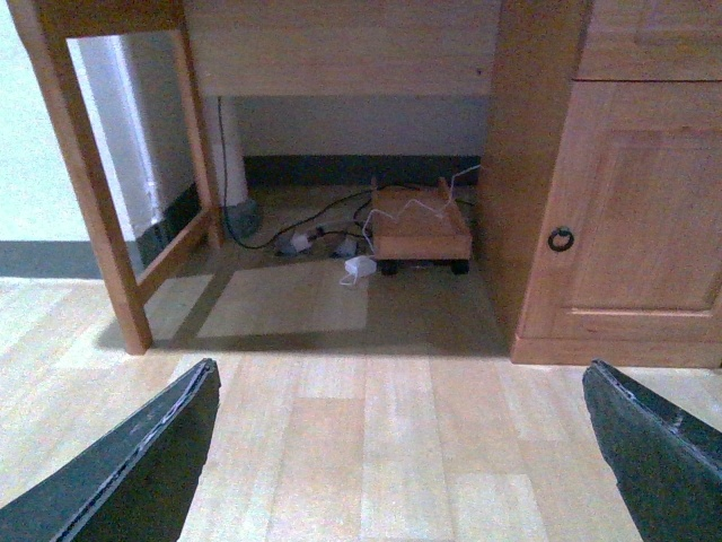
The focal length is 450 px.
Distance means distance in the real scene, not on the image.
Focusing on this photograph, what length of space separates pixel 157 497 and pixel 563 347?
891mm

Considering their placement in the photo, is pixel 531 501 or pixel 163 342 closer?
pixel 531 501

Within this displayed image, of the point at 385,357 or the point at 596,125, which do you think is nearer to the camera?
the point at 596,125

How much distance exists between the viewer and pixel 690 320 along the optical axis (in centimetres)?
81.0

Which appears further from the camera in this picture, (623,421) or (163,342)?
(163,342)

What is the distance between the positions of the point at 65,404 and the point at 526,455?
0.796 m

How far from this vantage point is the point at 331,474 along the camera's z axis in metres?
0.677

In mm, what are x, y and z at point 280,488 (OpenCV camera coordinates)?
(-120, 313, 661)

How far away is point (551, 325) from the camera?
838 mm

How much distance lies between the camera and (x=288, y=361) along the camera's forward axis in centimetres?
88.4

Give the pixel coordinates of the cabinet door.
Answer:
(631, 215)

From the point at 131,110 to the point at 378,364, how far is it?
0.797m

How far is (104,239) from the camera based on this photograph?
0.772 metres

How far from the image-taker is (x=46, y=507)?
6.1 centimetres

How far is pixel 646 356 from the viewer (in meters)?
0.852

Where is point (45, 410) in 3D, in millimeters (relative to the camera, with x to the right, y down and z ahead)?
(-559, 237, 787)

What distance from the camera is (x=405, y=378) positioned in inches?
33.29

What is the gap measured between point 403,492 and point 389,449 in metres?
0.077
